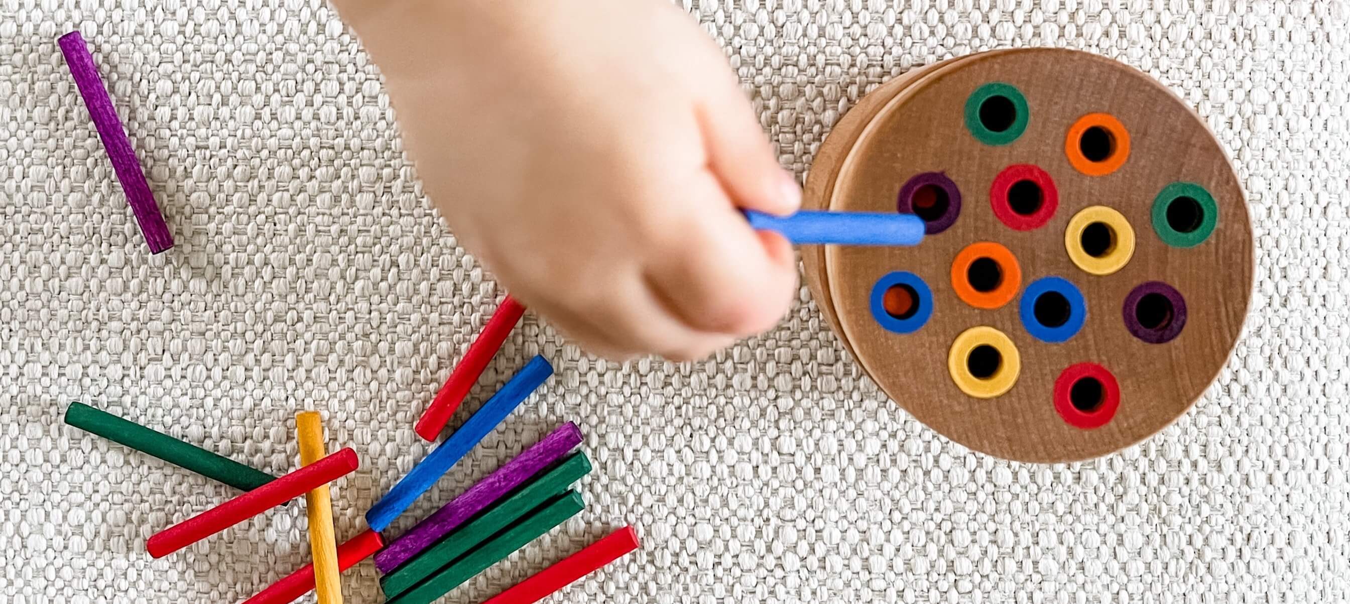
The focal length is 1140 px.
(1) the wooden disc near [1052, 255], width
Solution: 84 millimetres
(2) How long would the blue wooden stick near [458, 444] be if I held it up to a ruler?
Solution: 55 millimetres
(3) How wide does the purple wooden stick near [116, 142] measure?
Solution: 5 millimetres
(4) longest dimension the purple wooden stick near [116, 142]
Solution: 54 millimetres
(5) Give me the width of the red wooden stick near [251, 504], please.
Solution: 5 millimetres
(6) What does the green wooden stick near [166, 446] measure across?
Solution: 5 millimetres
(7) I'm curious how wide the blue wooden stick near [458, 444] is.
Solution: 6 millimetres
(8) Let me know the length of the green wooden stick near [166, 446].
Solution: 49 millimetres
